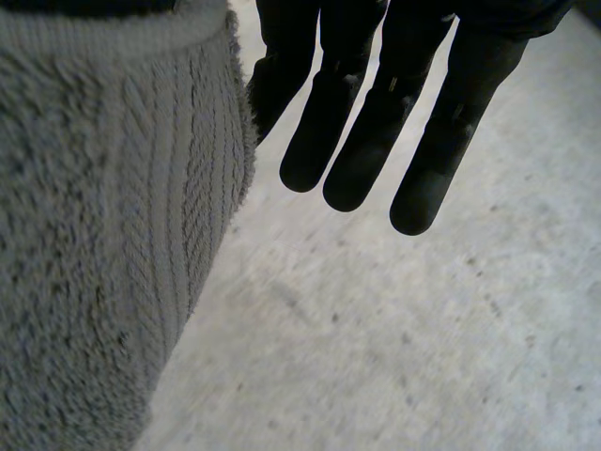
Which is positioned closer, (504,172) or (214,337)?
(214,337)

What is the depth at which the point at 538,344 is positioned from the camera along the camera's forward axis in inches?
21.06

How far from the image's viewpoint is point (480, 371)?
0.502m

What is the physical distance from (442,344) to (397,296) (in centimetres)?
8.8

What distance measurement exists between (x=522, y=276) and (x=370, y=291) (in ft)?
0.845

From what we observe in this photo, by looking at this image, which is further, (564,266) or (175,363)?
(564,266)

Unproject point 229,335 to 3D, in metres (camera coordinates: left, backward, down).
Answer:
(0.085, -0.464, 0.142)

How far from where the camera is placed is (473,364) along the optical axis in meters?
0.505

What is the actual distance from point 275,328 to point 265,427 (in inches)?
4.51

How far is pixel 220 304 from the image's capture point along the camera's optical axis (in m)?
0.476

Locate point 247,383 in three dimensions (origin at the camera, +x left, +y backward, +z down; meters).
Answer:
(0.060, -0.446, 0.195)

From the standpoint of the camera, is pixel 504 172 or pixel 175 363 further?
pixel 504 172

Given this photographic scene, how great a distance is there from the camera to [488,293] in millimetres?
554

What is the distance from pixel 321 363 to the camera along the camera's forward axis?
0.470 meters

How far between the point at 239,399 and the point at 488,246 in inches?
17.25

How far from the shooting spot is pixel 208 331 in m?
0.460

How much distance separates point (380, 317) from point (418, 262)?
0.107 metres

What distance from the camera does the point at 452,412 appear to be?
1.552 ft

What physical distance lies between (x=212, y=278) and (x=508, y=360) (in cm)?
42.7

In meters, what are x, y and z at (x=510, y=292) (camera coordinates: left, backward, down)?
(-0.326, -0.561, 0.107)

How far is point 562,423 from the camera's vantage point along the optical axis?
0.493 m
